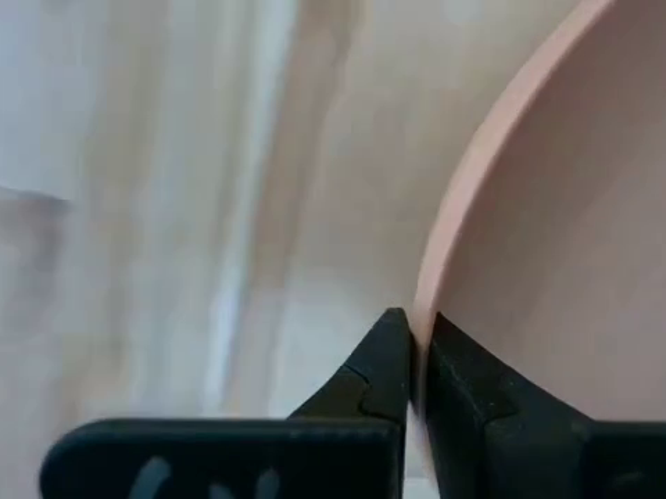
Distance of point [662, 268] from the lens?
Options: 12.5 cm | 19.0 cm | 8.2 cm | 5.4 cm

12.5 cm

Report the depth value at point [307, 264].
Options: 13.0 cm | 3.4 cm | 6.7 cm

13.0 cm

Depth to point [543, 122], please.
Options: 6.0 cm | 9.6 cm | 3.7 cm

9.6 cm

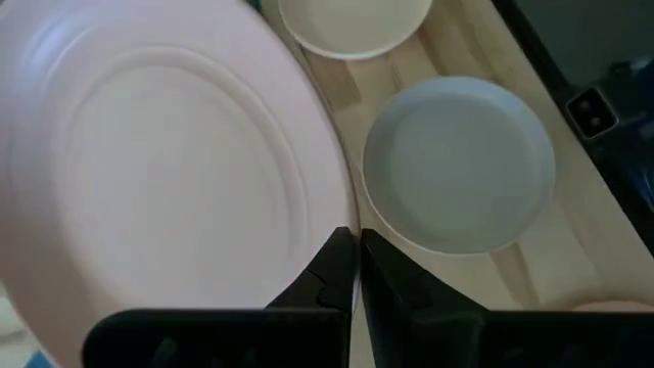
Distance of point [585, 261] from the lens?
Options: 9.1 cm | 16.9 cm | 31.5 cm

31.5 cm

Report the depth value at point [200, 36].
Options: 49.7 cm | 11.7 cm | 24.1 cm

11.7 cm

Depth to point [320, 235], please.
Options: 2.7 cm | 1.3 cm | 11.8 cm | 5.6 cm

11.8 cm

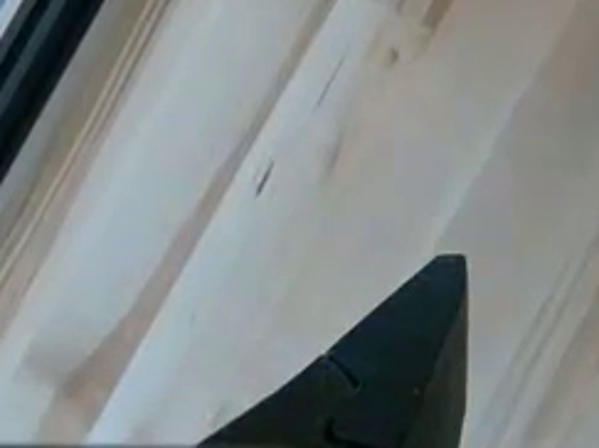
Distance of point [11, 52] from the lens?
Options: 22.9 cm | 58.9 cm | 36.7 cm | 14.3 cm

36.7 cm

Report the depth value at point [287, 144].
Options: 10.7 cm | 59.2 cm | 18.9 cm | 33.5 cm

33.5 cm

Depth to point [454, 112], please.
Options: 30.8 cm | 54.8 cm | 97.6 cm

30.8 cm

